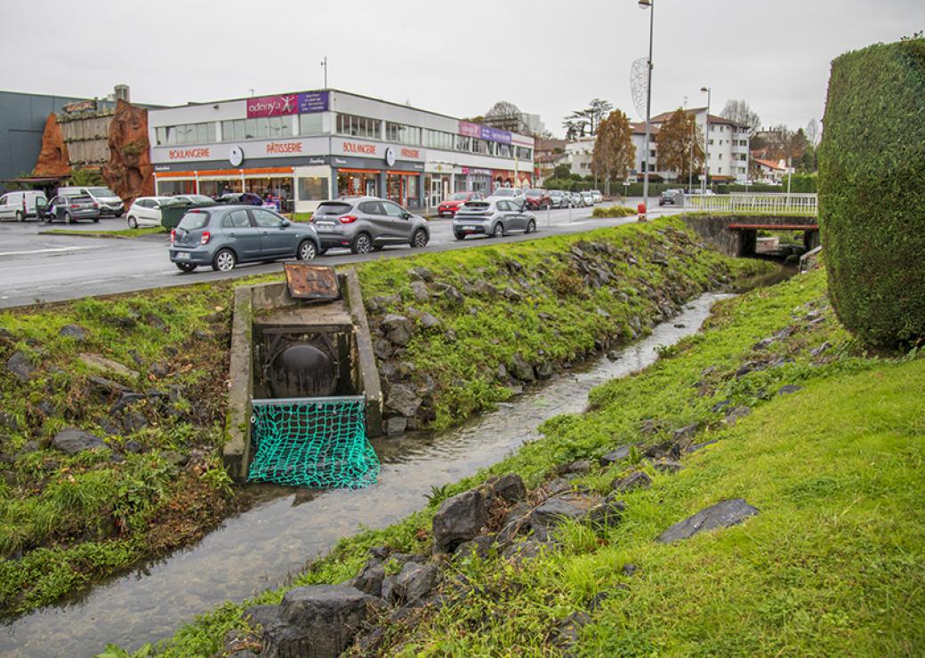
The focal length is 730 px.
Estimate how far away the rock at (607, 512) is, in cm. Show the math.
Opposite edges: (592, 526), (623, 501)
True size ≈ 30.1 cm
Apparent size = √((623 − 592)² + (526 − 501)²) = 40 px
Distance from the camera = focal length × true size ÷ apparent size = 730 × 30.1 ÷ 40 = 549.3 cm
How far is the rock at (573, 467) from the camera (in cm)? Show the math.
Opposite edges: (556, 471), (591, 464)
True size ≈ 38.4 cm
Apparent size = √((591 − 556)² + (471 − 464)²) = 36 px
Distance from the camera = focal length × true size ÷ apparent size = 730 × 38.4 ÷ 36 = 778.7 cm
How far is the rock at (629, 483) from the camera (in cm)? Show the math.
Opposite edges: (612, 487), (650, 477)
True size ≈ 32.7 cm
Apparent size = √((650 − 612)² + (487 − 477)²) = 39 px
Distance from the camera = focal length × true size ÷ apparent size = 730 × 32.7 ÷ 39 = 612.1 cm
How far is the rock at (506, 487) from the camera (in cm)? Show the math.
Opposite edges: (490, 489), (526, 489)
True size ≈ 33.6 cm
Apparent size = 526 − 490 = 36 px
Distance from the camera = focal length × true size ÷ apparent size = 730 × 33.6 ÷ 36 = 681.3 cm
